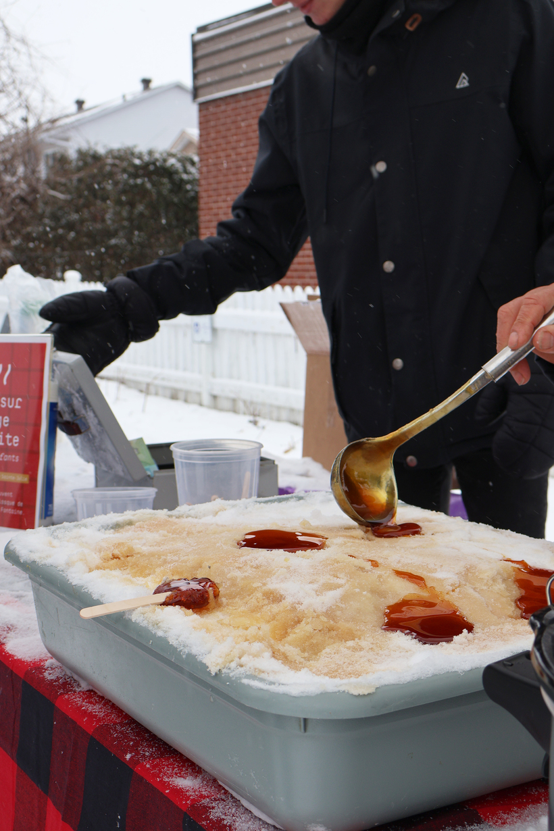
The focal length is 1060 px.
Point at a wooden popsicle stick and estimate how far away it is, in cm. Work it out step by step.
Pixel: (123, 605)
Endpoints: (80, 614), (172, 593)
Apparent size = √((172 - 80)² + (614 - 593)²) = 94 px
Real size ≈ 9.5 cm
Distance = focal length × real size / apparent size = 1060 × 9.5 / 94 = 107.1 cm
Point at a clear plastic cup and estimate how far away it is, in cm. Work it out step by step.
Pixel: (216, 469)
Endpoints: (175, 473), (259, 465)
Apparent size = √((259 - 175)² + (473 - 465)²) = 84 px
Real size ≈ 12.6 cm
Distance = focal length × real size / apparent size = 1060 × 12.6 / 84 = 159.0 cm
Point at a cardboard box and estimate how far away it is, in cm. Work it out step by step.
Pixel: (317, 385)
Endpoints: (307, 302), (329, 469)
Apparent size = √((329 - 307)² + (469 - 302)²) = 168 px
Real size ≈ 38.4 cm
Distance = focal length × real size / apparent size = 1060 × 38.4 / 168 = 242.3 cm
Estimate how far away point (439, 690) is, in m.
0.972
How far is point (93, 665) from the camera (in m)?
1.145
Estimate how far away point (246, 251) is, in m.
1.912
